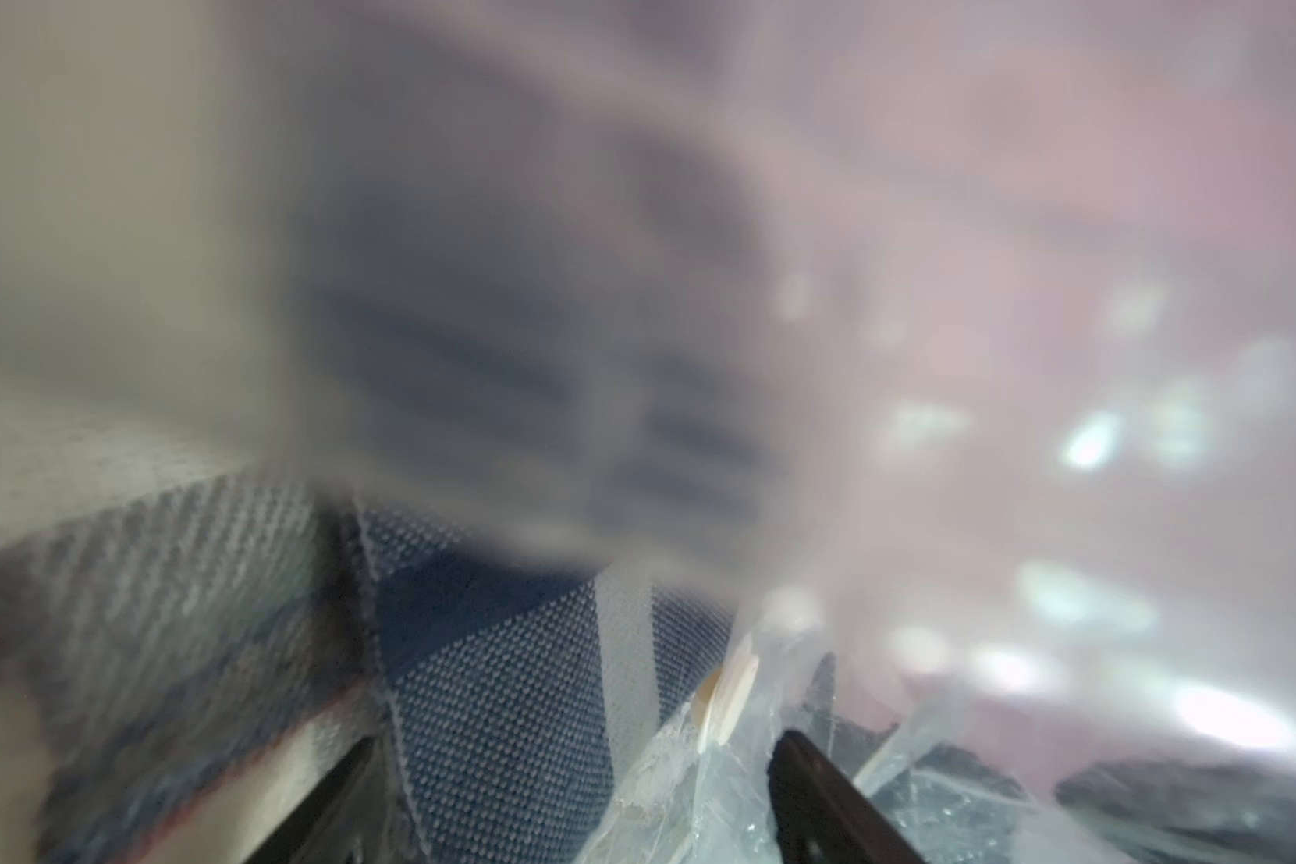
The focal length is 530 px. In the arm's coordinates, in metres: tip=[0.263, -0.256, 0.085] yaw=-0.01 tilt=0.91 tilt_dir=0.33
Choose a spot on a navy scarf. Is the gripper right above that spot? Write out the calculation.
Navy scarf: at (505, 728)
Spot straight below the gripper: (481, 692)
Offset right in the image ≈ 0.005 m
Offset up in the image ≈ -0.010 m
Image right, in the arm's axes = (cos(yaw), sin(yaw)) = (cos(-0.01), sin(-0.01)) = (1.000, -0.010)
Image up, in the arm's axes = (-sin(yaw), cos(yaw)) = (0.010, 1.000)
Move = offset right × image right + offset up × image up = 0.005 × (1.000, -0.010) + (-0.010) × (0.010, 1.000) = (0.005, -0.010) m
Target = tip + move = (0.263, -0.256) + (0.005, -0.010) = (0.268, -0.266) m
Distance to move = √(0.005² + (-0.010)²) = 0.011 m
Lined up (within 0.02 m)? 0.011 < 0.02, so yes
